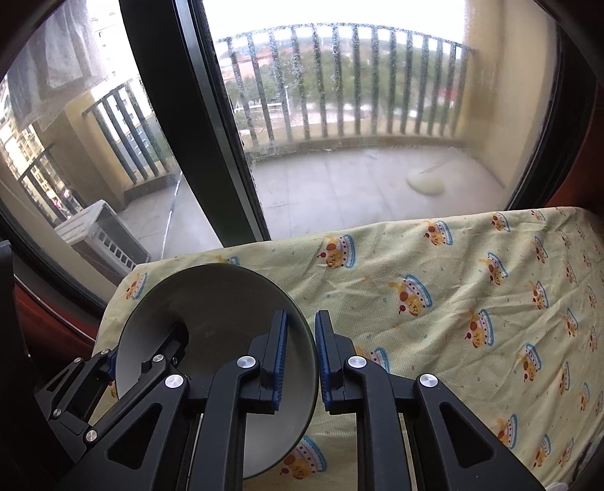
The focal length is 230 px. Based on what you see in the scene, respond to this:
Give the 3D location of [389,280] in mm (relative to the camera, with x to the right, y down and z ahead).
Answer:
(82, 20, 201)

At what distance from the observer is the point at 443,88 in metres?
0.262

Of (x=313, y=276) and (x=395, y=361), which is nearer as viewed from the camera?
(x=395, y=361)

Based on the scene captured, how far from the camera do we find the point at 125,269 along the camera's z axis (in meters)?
1.072

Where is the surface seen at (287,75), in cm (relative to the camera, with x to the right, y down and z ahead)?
(-1.8, -26.7, 26.1)

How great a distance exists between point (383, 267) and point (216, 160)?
25.3 centimetres

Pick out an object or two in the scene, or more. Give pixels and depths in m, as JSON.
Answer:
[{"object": "single bowl", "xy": [223, 298], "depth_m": 0.138}]

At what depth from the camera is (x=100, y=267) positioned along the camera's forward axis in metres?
0.878

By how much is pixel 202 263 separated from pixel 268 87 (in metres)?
0.268

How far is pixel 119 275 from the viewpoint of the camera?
3.354 ft

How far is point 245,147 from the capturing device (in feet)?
1.158

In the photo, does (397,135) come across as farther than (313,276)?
Yes

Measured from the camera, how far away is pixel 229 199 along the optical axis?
34.8 cm

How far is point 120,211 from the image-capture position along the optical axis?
167.4 cm

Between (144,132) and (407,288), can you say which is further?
(144,132)

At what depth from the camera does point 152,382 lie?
78mm

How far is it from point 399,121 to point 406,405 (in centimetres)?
41.7

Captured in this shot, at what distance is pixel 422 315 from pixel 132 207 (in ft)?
7.437
